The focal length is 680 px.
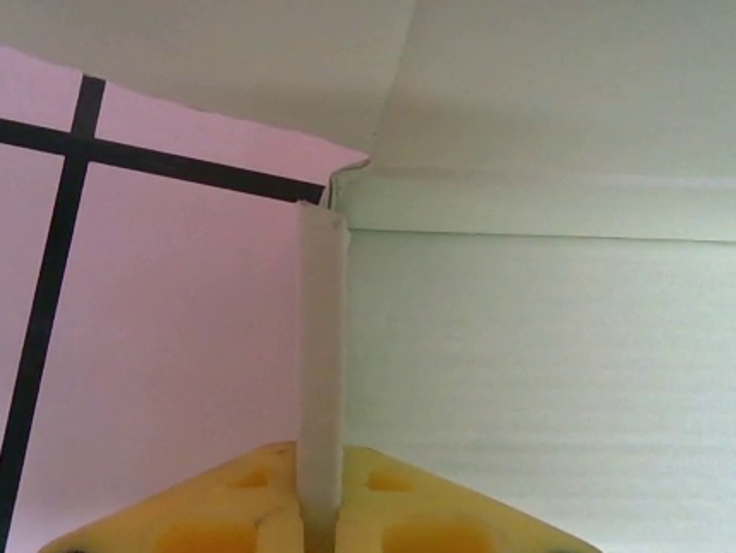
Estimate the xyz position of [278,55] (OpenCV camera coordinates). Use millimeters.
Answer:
(-15, -36, 107)

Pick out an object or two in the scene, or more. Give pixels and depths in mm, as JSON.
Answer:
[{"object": "box", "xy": [582, 368], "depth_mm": 118}]

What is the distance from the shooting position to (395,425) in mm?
112

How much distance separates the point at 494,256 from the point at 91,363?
2.71 inches

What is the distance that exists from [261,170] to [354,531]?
0.210ft

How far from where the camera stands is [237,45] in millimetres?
106

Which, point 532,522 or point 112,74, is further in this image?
point 112,74

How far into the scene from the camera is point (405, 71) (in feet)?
0.362

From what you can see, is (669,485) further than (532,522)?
Yes

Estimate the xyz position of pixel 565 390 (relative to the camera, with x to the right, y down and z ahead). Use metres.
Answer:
(0.032, 0.019, 0.117)

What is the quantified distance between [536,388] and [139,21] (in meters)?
0.088

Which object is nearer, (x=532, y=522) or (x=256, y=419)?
(x=532, y=522)

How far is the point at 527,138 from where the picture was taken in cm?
11.5

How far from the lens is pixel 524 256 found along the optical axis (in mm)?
117

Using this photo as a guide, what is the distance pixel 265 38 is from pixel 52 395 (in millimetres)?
67

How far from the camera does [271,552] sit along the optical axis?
0.066 meters

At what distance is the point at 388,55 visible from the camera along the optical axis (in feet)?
0.359

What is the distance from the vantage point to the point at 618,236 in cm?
12.0
